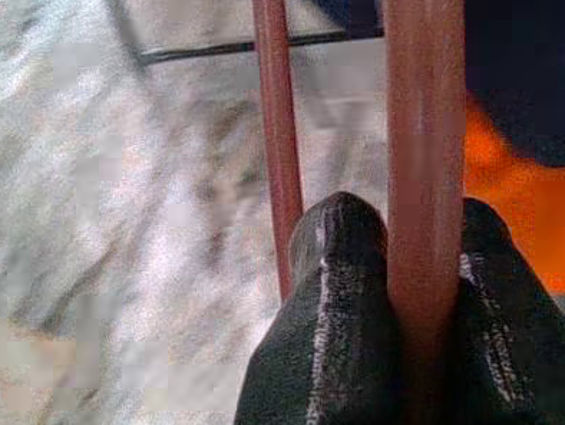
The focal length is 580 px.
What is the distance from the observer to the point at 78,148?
3.192 ft

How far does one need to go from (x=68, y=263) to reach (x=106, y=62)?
364mm

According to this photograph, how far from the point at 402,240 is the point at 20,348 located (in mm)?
890

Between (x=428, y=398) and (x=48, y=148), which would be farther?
(x=48, y=148)

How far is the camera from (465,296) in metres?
0.07

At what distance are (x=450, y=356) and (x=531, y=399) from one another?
0.53 inches

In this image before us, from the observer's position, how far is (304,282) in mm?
72

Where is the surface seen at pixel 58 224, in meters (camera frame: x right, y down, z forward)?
(-0.334, 0.018, 0.922)

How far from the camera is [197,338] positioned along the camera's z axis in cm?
81.3

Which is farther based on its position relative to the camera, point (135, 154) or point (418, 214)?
point (135, 154)

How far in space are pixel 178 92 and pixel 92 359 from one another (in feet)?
1.43

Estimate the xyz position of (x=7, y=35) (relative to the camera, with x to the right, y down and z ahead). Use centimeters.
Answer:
(-48.9, -31.9, 110.3)

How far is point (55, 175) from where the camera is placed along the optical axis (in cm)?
95.8

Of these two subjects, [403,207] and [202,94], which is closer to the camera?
[403,207]

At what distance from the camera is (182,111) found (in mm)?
972

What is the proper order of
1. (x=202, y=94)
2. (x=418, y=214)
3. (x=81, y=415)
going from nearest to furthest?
1. (x=418, y=214)
2. (x=81, y=415)
3. (x=202, y=94)

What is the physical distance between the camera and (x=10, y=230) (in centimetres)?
93.0

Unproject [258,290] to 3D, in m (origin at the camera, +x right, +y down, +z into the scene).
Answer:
(-0.032, 0.109, 0.826)

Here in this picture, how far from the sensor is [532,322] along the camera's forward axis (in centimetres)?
6.2

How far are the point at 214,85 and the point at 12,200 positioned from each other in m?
0.36

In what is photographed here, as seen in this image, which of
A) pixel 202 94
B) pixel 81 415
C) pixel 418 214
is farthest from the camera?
pixel 202 94

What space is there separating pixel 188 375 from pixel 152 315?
0.333 ft

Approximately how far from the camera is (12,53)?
108.2 centimetres
